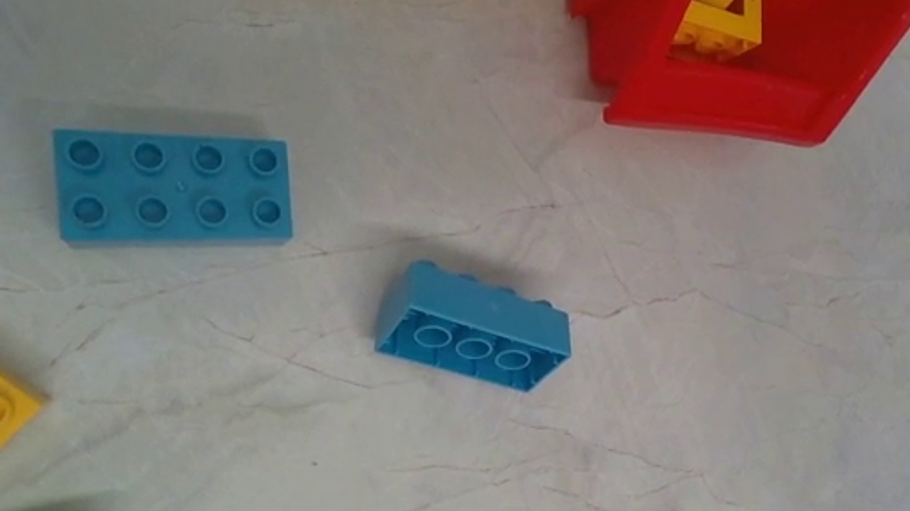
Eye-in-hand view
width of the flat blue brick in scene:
3.2 centimeters
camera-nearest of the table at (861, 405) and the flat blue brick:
The flat blue brick
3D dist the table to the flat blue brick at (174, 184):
34.5 centimeters
